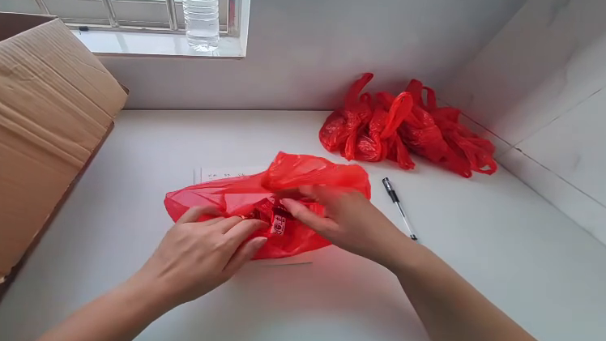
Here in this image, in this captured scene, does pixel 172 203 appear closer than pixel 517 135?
Yes

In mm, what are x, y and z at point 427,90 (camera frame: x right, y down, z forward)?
(271, -240, 629)

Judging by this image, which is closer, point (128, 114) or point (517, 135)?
point (128, 114)

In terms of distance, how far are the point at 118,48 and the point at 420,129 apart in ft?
2.314

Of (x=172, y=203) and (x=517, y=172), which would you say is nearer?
(x=172, y=203)

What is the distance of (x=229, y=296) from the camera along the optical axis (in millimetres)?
302

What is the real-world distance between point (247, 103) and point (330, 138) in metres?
0.220

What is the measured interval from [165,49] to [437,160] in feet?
2.250

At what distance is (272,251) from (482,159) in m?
0.471

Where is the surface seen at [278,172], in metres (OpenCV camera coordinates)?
(-0.022, 0.002, 0.224)

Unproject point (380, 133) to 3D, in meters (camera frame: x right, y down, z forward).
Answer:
(0.145, -0.095, 0.530)

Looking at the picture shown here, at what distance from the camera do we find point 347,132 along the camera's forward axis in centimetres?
55.0

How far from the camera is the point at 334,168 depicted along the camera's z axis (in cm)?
25.4

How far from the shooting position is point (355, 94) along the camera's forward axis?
59.6 cm

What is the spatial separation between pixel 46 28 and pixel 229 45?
325 mm

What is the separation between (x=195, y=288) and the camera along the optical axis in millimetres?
220

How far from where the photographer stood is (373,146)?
0.533m

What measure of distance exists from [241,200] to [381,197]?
0.240 metres

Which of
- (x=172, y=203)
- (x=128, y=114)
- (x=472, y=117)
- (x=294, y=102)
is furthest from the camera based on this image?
(x=472, y=117)

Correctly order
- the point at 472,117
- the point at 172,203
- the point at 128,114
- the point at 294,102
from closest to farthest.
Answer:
the point at 172,203 → the point at 128,114 → the point at 294,102 → the point at 472,117

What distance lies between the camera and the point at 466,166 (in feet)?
1.858

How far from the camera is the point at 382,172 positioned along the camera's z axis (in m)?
0.524

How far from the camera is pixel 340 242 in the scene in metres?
0.257
